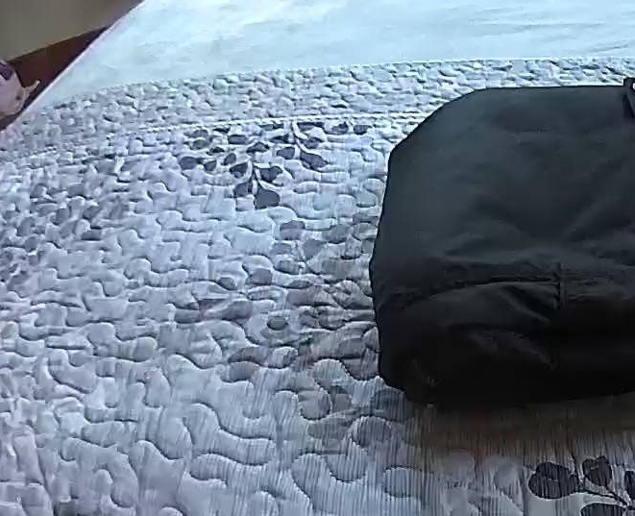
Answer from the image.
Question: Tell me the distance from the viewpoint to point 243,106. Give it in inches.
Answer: Looks like 26.2 in.

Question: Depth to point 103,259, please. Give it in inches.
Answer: It's 19.1 in away.

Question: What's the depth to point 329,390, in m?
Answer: Around 0.336 m.

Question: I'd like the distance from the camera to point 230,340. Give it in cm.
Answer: 38.2 cm, roughly.

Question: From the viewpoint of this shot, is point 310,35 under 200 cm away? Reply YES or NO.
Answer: YES.

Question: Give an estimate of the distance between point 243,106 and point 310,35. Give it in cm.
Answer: Roughly 23.1 cm in a straight line.

